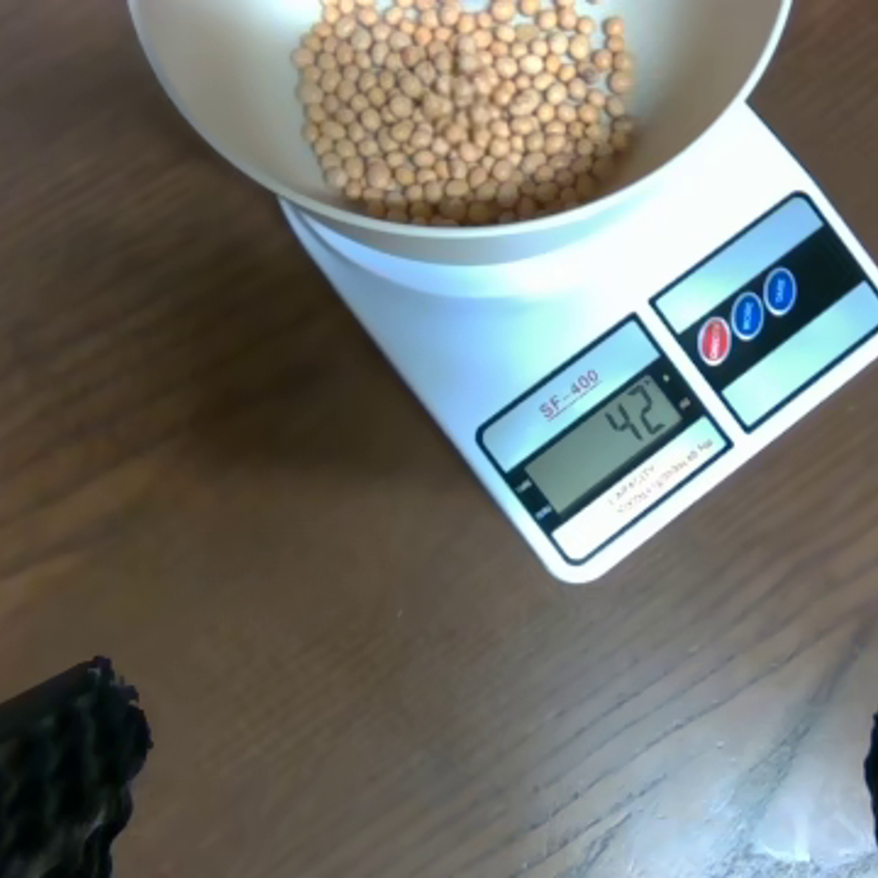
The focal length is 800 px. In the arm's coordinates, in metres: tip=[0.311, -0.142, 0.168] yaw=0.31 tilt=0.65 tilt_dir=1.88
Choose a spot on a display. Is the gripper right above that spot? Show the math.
Display: at (635, 418)
Going straight down, the gripper lands at: (506, 639)
Offset right in the picture ≈ 0.042 m
Offset up in the picture ≈ 0.072 m
Picture right, in the arm's axes = (cos(yaw), sin(yaw)) = (cos(0.31), sin(0.31)) = (0.952, 0.305)
Picture up, in the arm's axes = (-sin(yaw), cos(yaw)) = (-0.305, 0.952)
Move = offset right × picture right + offset up × picture up = 0.042 × (0.952, 0.305) + 0.072 × (-0.305, 0.952) = (0.018, 0.081) m
Goal = tip + move = (0.311, -0.142) + (0.018, 0.081) = (0.329, -0.061) m
Length of the move = √(0.018² + 0.081²) = 0.083 m
Lined up (within 0.02 m)? 0.083 ≥ 0.02, so no
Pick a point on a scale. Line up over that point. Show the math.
Scale: at (635, 352)
Going straight down, the gripper lands at: (506, 639)
Offset right in the picture ≈ 0.041 m
Offset up in the picture ≈ 0.093 m
Picture right, in the arm's axes = (cos(yaw), sin(yaw)) = (cos(0.31), sin(0.31)) = (0.952, 0.305)
Picture up, in the arm's axes = (-sin(yaw), cos(yaw)) = (-0.305, 0.952)
Move = offset right × picture right + offset up × picture up = 0.041 × (0.952, 0.305) + 0.093 × (-0.305, 0.952) = (0.011, 0.101) m
Goal = tip + move = (0.311, -0.142) + (0.011, 0.101) = (0.322, -0.041) m
Length of the move = √(0.011² + 0.101²) = 0.102 m
Lined up already (within 0.02 m)? 0.102 ≥ 0.02, so no
